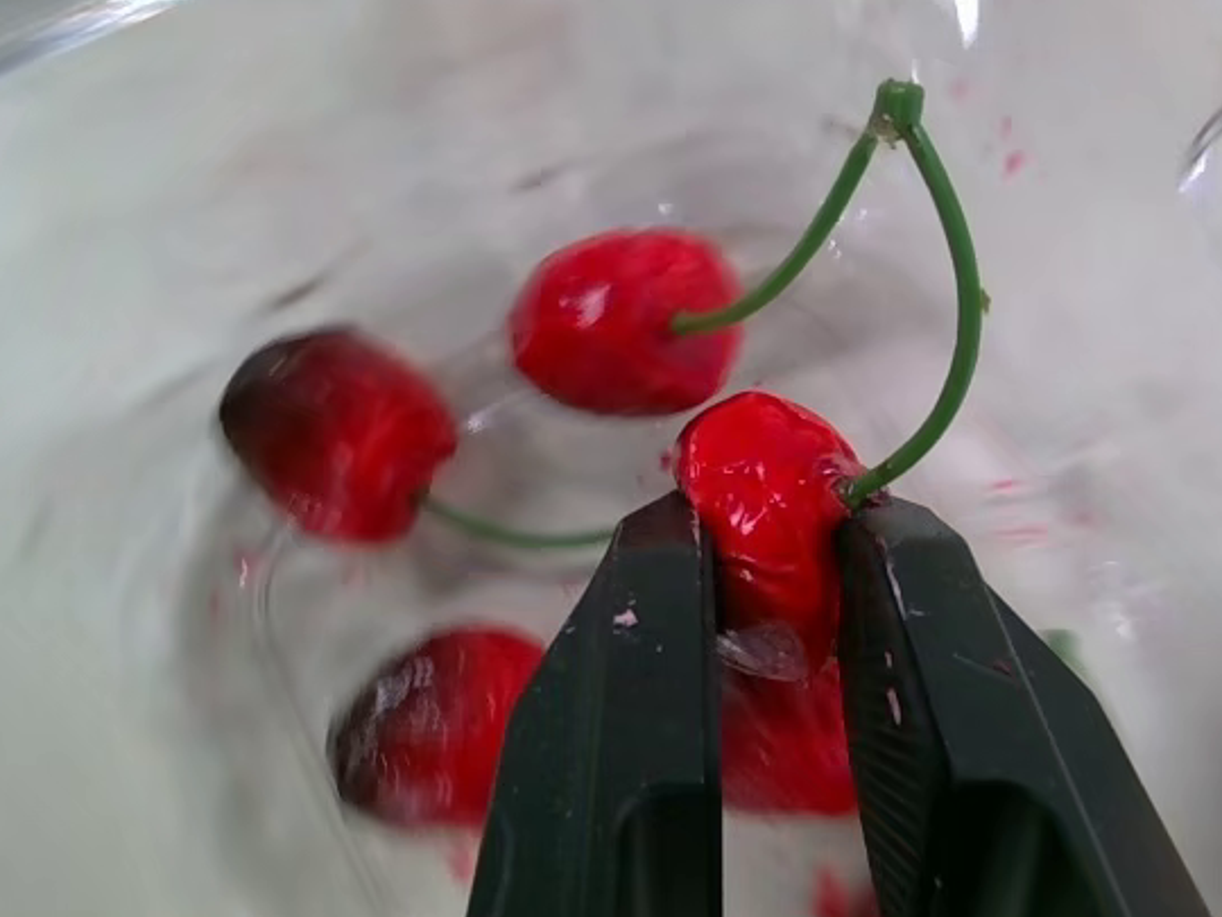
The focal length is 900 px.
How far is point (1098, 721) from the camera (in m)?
0.064
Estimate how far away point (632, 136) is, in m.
0.143
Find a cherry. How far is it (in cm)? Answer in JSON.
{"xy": [591, 338], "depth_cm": 11.1}
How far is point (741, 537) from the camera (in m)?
0.086
